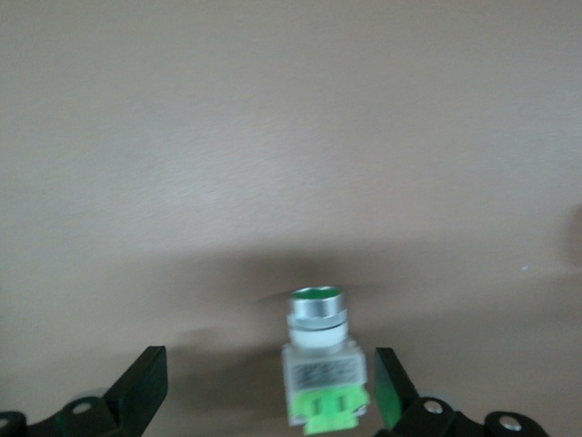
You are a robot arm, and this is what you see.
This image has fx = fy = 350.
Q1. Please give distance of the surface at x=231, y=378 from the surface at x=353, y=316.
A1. about 75 millimeters

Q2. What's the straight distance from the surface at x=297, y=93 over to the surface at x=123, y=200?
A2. about 108 millimeters

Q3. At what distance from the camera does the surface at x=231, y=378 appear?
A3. about 191 millimeters

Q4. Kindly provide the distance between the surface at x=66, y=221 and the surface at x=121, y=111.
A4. about 63 millimeters

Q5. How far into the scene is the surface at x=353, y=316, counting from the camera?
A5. about 196 millimeters

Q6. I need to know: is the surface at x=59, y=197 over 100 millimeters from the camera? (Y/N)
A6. Y

